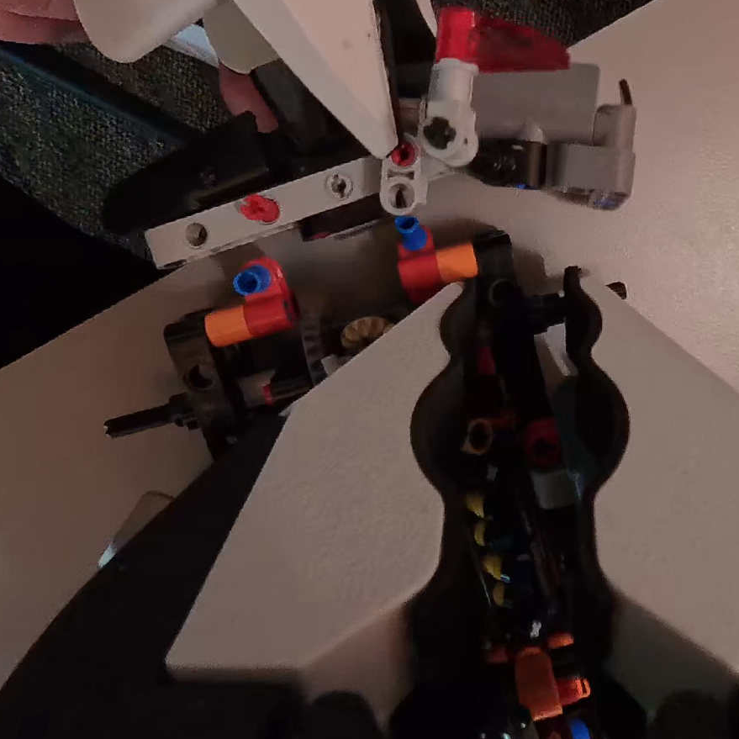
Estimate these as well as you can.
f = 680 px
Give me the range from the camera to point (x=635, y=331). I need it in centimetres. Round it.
10
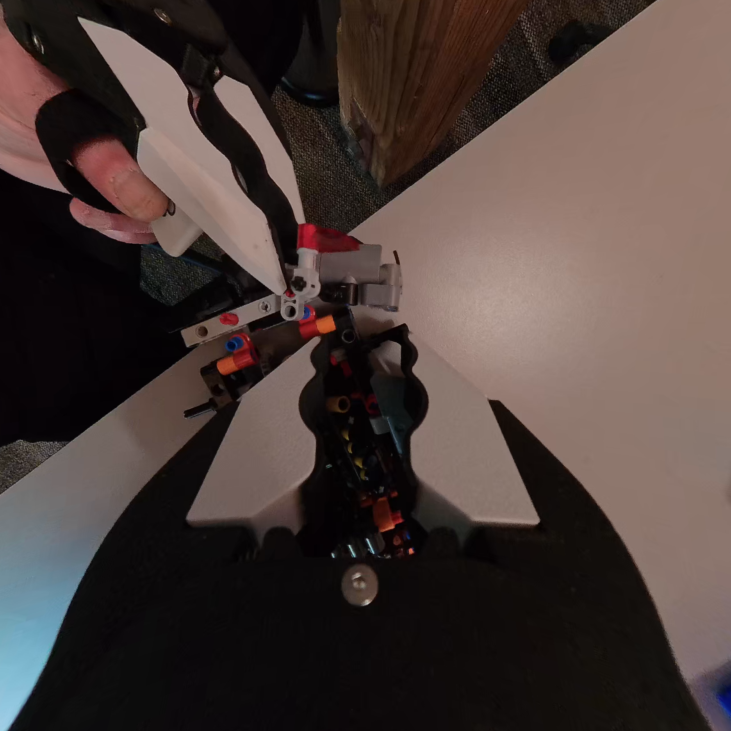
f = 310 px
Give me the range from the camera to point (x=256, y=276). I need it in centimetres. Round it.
12
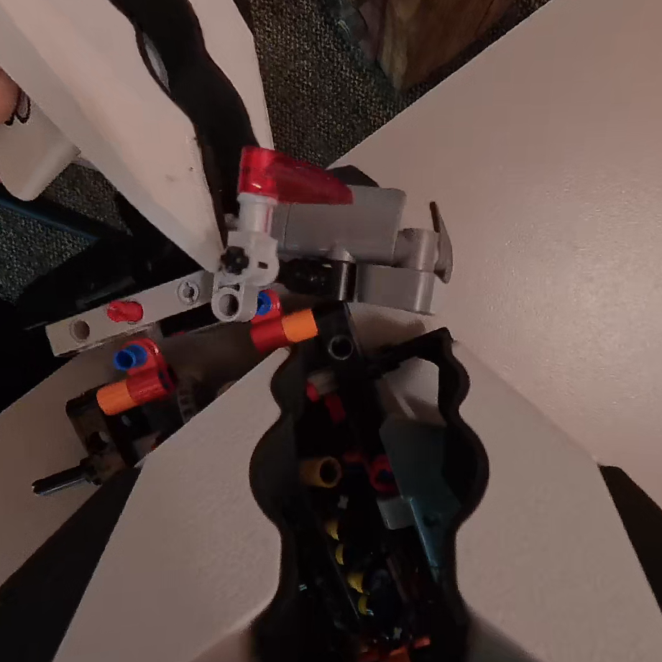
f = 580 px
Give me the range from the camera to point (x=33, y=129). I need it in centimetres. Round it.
15
